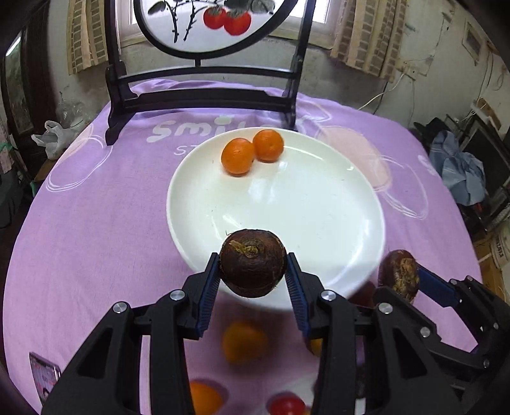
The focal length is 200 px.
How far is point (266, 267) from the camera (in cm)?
10.5
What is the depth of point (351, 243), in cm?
20.7
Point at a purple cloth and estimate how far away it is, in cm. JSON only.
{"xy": [94, 244], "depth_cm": 17.5}
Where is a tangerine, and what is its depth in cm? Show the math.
Location: (238, 156)
Edge pixels: (229, 172), (246, 139)
Size in pixels = √((246 - 229)² + (172 - 139)²) = 37 px
Real size ≈ 4.6 cm
Distance from the camera = focal length × real size / size in pixels = 200 × 4.6 / 37 = 24.9 cm
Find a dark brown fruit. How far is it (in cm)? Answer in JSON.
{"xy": [252, 257], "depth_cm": 10.7}
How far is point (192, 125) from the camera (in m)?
0.312
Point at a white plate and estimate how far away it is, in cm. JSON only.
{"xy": [312, 198], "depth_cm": 24.7}
